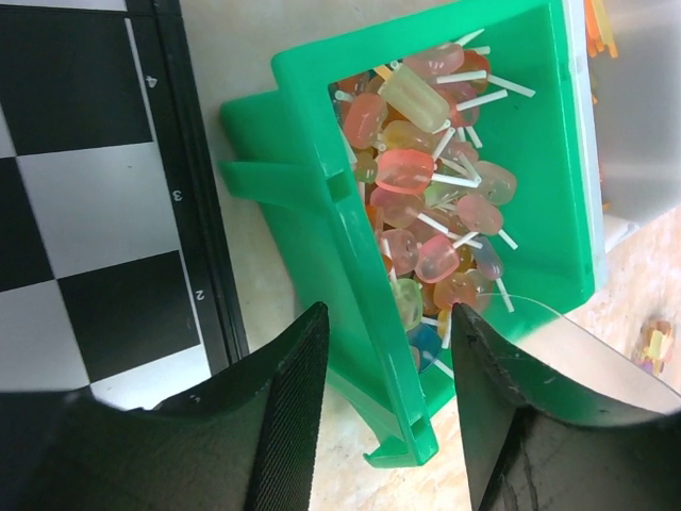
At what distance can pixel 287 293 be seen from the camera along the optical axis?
8.23 inches

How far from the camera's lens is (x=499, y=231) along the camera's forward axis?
0.220m

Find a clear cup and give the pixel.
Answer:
[677,357]

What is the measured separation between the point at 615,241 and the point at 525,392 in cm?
26.4

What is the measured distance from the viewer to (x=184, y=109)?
154 mm

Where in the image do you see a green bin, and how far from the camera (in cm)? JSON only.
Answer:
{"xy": [298, 128], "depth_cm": 11.5}

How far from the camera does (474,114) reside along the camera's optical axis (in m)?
0.193

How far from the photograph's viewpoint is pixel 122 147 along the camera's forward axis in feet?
0.482

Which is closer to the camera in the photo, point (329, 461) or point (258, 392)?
point (258, 392)

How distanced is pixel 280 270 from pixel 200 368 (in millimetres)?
53

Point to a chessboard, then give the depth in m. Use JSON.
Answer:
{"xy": [60, 192], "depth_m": 0.140}

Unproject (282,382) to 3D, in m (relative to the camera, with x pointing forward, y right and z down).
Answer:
(0.087, -0.011, 0.024)

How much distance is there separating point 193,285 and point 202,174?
3.9 cm

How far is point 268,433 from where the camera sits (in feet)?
0.240

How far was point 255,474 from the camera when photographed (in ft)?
0.220

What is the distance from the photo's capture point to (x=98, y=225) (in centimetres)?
14.7

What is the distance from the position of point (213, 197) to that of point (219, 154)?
0.022 meters

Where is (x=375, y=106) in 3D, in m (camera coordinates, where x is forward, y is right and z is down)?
(0.163, 0.013, -0.053)

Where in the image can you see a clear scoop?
[570,352]

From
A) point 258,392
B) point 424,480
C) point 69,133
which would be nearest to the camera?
point 258,392

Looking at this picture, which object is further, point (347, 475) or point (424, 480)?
point (424, 480)
